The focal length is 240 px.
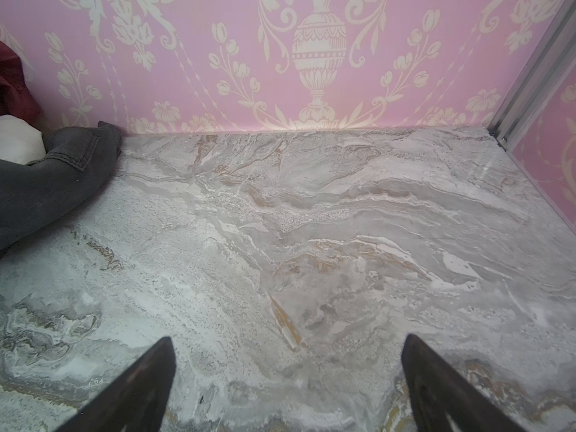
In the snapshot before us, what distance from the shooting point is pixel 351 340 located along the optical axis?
0.717ft

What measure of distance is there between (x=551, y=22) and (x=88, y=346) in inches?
25.83

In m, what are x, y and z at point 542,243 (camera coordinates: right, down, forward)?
(0.276, 0.028, 0.267)

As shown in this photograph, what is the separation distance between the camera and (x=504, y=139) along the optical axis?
420 mm

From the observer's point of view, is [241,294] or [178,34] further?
[178,34]

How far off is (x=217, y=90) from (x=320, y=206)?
264 millimetres

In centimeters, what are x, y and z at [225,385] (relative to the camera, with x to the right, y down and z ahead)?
(-5.1, 13.1, 20.3)

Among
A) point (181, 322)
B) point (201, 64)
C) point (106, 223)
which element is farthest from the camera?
point (201, 64)

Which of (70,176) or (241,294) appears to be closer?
(241,294)

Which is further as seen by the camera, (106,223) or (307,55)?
(307,55)

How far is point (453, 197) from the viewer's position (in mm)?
313

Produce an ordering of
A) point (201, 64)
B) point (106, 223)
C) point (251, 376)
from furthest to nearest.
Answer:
point (201, 64), point (106, 223), point (251, 376)

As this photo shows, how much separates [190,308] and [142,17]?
38.0 cm

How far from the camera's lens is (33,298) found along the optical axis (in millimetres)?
256

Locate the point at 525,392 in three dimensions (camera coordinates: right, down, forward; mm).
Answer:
(182, 127, 191)

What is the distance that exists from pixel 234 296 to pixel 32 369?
0.601ft

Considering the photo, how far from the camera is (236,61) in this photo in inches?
14.71

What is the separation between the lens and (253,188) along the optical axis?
342 millimetres

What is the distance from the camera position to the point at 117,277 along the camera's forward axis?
26.7 cm

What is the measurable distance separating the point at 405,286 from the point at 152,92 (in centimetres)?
47.3

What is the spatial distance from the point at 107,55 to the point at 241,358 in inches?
18.06

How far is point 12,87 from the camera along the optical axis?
0.392m

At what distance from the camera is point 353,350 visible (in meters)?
0.214
